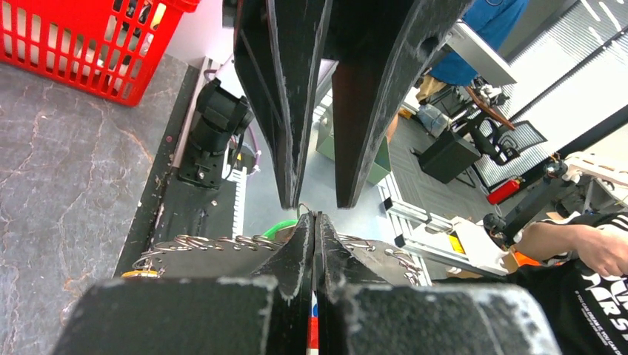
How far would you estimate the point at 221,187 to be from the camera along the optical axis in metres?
0.55

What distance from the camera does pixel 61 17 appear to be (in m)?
0.42

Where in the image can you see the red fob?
(312, 329)

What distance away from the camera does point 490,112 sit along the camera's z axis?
308.0cm

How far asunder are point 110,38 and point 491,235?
92.7cm

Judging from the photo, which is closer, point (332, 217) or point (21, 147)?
point (21, 147)

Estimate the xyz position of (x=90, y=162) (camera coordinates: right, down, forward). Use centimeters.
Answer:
(-32.3, -2.2, 44.7)

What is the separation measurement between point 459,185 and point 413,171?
84.3 centimetres

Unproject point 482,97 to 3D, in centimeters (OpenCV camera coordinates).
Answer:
(154.3, -76.0, 300.5)

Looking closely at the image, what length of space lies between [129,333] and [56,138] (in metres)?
0.54

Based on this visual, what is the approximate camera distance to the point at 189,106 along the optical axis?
641mm

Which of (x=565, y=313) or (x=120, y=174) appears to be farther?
(x=565, y=313)

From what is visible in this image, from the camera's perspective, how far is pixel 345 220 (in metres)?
0.69

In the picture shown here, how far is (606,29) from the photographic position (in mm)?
3626

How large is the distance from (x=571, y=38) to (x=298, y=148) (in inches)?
202.35

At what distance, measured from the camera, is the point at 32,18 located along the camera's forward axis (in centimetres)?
42.0

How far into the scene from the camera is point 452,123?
3.94 m

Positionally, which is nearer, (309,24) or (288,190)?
(309,24)
